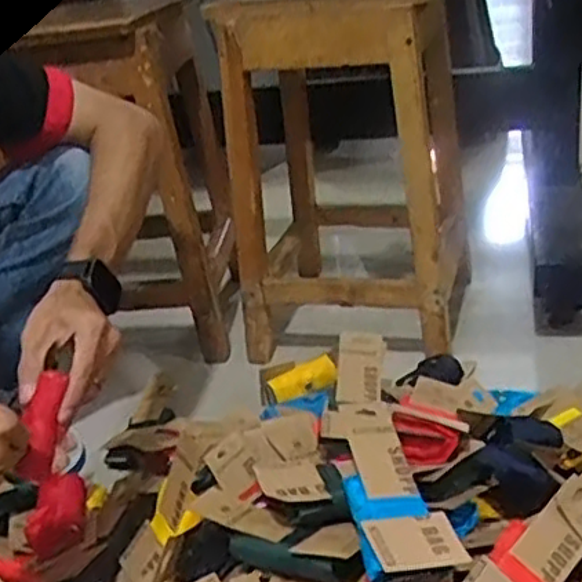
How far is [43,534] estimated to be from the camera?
2.642 ft

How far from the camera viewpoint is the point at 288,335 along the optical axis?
1.280 meters

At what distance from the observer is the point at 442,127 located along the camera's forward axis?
117.2 cm

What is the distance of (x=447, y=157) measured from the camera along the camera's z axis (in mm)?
1201

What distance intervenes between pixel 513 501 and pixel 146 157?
51.4 cm

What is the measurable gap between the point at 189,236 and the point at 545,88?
1.843 feet

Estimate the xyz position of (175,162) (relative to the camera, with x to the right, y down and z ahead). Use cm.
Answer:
(-15.6, -17.5, 107.9)

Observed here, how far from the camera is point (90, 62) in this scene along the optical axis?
999 millimetres

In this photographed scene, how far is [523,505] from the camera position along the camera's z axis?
0.747m

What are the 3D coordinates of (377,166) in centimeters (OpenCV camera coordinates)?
(18.4, -26.6, 168.2)

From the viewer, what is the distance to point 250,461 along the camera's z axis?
2.577 feet

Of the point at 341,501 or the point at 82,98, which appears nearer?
the point at 341,501

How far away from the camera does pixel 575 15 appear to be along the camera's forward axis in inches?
43.79

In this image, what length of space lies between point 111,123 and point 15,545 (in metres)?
0.460

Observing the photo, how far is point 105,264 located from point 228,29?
34.7 cm

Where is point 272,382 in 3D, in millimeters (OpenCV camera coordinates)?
(-25, 122, 1058)

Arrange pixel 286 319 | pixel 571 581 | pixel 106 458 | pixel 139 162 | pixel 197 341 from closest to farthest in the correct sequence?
1. pixel 571 581
2. pixel 139 162
3. pixel 106 458
4. pixel 197 341
5. pixel 286 319

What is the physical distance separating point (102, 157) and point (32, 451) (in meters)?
0.331

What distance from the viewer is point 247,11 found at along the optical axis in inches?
37.03

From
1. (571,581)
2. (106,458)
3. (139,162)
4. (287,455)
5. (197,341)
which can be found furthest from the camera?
(197,341)

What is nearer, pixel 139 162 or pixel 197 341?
pixel 139 162

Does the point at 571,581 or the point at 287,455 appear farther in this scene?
the point at 287,455

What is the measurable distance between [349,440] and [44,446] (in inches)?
9.84
